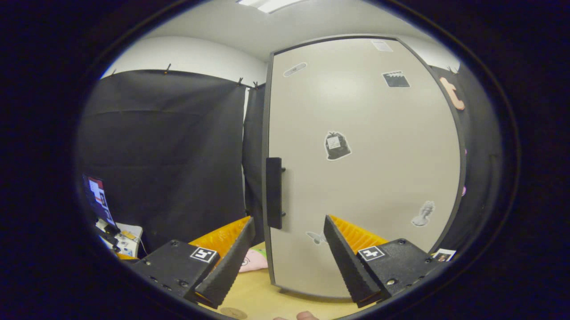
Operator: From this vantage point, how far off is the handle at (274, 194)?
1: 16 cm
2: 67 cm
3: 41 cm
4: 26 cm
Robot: 4
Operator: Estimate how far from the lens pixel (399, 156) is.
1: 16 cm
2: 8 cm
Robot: 1
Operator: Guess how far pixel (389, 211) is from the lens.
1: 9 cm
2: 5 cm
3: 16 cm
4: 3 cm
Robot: 3
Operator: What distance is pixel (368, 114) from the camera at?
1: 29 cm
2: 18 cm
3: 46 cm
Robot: 2
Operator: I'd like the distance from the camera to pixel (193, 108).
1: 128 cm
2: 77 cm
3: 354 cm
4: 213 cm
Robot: 2
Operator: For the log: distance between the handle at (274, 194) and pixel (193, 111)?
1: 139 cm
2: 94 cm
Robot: 2
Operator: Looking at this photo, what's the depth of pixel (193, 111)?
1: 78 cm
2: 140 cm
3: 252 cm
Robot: 1
